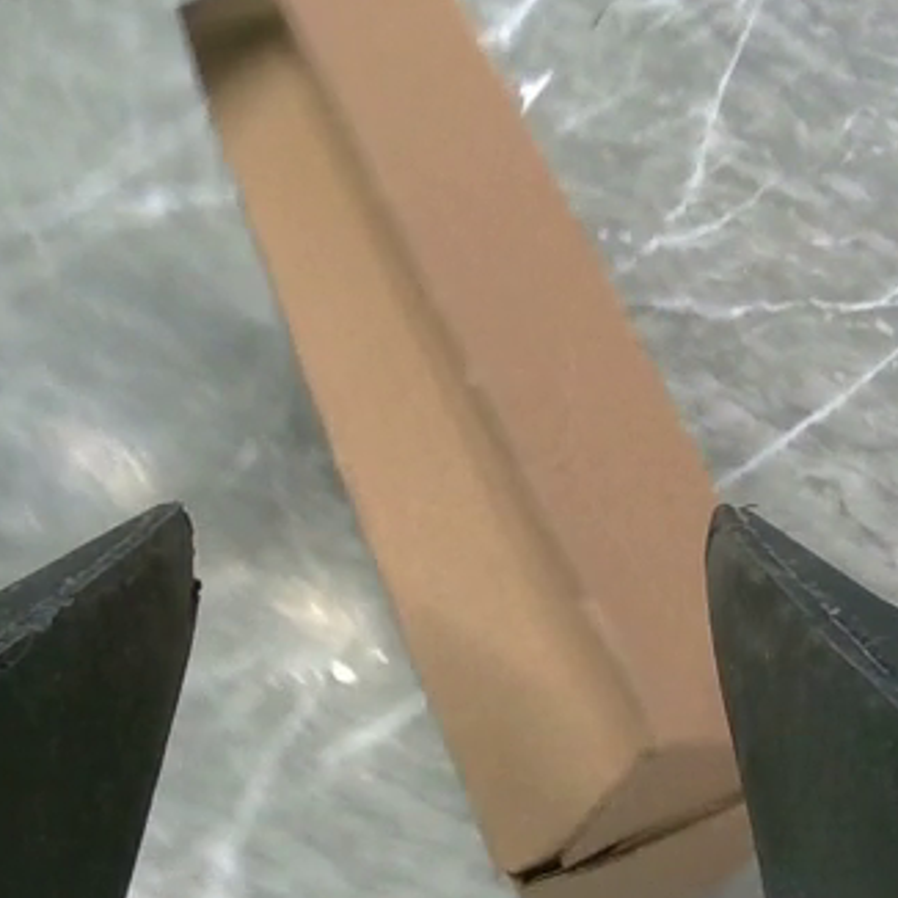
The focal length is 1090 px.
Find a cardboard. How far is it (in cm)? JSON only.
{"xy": [516, 458], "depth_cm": 24.2}
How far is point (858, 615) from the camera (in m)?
0.102
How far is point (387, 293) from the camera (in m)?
0.272
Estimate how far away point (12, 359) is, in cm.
46.5
